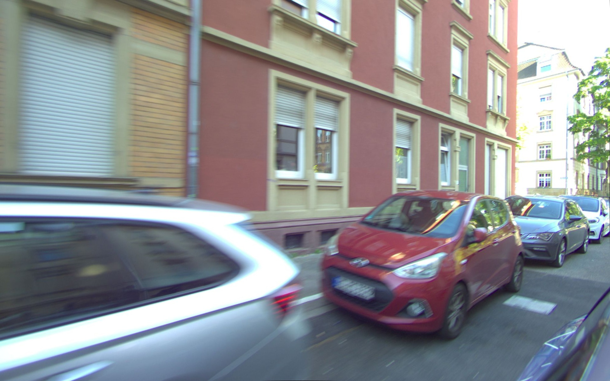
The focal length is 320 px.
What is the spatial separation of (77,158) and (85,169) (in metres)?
0.17

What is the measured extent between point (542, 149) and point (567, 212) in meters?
36.4

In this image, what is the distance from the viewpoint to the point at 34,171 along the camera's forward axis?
4190 mm

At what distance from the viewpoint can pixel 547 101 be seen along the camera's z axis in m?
35.5

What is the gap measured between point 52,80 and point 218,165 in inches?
99.9

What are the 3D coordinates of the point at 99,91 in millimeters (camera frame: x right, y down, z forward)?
(-2971, -1360, 4659)

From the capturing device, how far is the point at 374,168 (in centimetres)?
857

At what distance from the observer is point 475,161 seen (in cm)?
1287

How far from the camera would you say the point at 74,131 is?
14.5 feet

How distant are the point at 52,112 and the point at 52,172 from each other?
0.78 meters

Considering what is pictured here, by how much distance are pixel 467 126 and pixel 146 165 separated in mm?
11793

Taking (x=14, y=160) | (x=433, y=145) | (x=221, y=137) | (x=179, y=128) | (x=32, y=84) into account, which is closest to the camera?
(x=14, y=160)

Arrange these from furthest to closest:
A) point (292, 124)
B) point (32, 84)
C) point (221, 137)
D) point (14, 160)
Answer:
point (292, 124) > point (221, 137) > point (32, 84) > point (14, 160)

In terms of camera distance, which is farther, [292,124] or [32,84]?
[292,124]

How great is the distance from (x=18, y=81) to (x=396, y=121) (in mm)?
8591

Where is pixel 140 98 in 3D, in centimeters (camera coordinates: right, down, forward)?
(-245, -130, 482)

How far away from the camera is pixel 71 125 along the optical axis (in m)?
4.42

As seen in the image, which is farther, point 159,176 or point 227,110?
point 227,110

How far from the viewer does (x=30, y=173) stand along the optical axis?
394 centimetres

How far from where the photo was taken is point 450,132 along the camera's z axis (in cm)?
1188

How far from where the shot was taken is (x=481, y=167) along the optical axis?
1330cm

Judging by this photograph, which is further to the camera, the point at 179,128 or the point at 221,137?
the point at 221,137

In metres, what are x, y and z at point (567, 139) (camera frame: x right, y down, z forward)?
(28.69, -4.87, 33.94)
